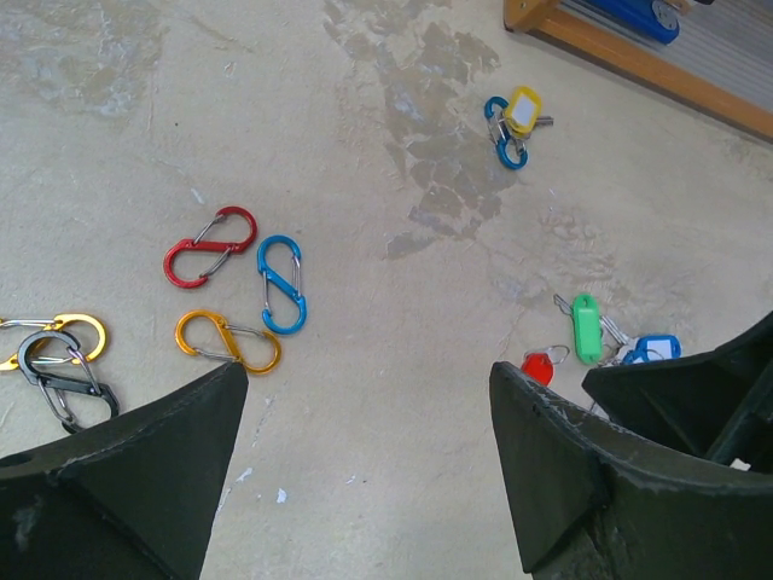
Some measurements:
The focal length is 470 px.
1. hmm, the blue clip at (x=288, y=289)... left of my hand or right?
It's left for the blue clip at (x=288, y=289).
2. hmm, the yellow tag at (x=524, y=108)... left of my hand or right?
It's right for the yellow tag at (x=524, y=108).
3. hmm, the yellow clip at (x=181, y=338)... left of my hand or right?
It's left for the yellow clip at (x=181, y=338).
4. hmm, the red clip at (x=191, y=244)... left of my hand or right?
It's left for the red clip at (x=191, y=244).
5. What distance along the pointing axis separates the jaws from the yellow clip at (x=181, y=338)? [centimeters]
5.3 cm ahead.
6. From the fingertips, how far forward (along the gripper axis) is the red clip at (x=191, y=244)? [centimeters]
9.0 cm or so.
